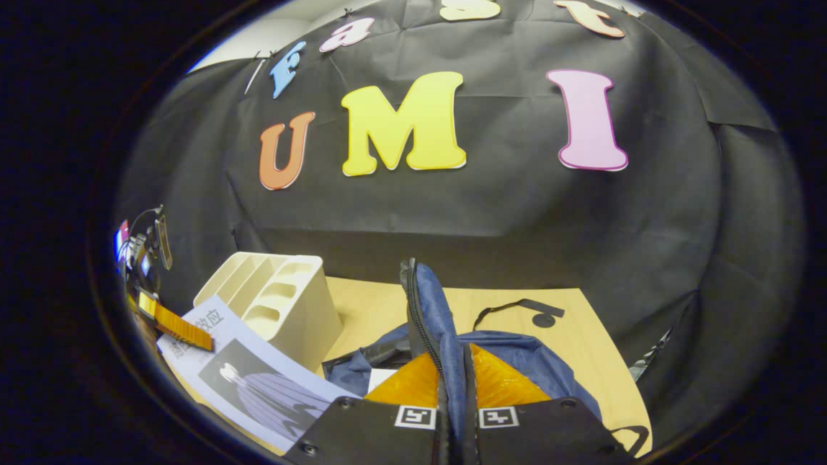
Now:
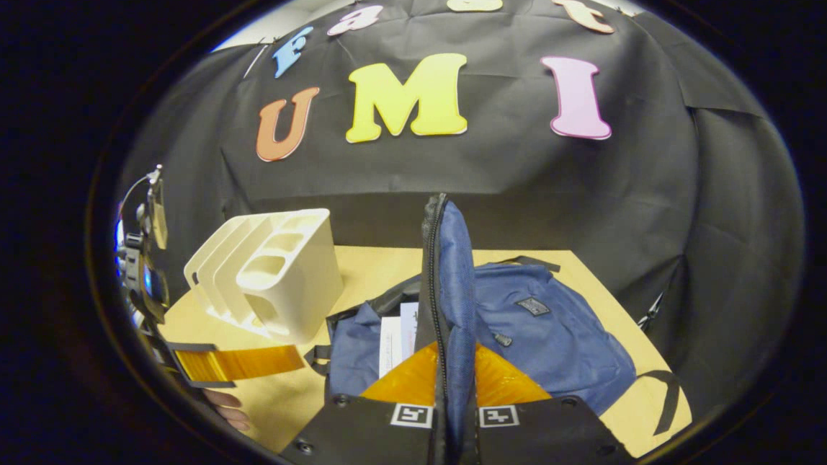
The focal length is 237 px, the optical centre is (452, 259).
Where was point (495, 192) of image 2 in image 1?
[497, 234]
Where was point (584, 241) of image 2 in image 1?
[594, 279]
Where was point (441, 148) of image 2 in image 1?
[439, 184]
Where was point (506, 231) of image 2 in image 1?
[510, 271]
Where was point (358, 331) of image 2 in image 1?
[351, 378]
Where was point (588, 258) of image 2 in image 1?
[596, 297]
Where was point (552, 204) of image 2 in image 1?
[560, 243]
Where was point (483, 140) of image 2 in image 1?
[483, 175]
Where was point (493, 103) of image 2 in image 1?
[494, 130]
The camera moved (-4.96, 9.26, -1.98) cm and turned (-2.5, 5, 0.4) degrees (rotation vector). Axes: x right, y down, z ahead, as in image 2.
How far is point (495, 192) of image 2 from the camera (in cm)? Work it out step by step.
Match in image 1: (497, 234)
Lens distortion: too large to triangulate
Depth ≈ 55.9 cm
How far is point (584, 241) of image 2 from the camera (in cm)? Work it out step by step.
Match in image 1: (594, 279)
Lens distortion: too large to triangulate
Depth ≈ 59.6 cm
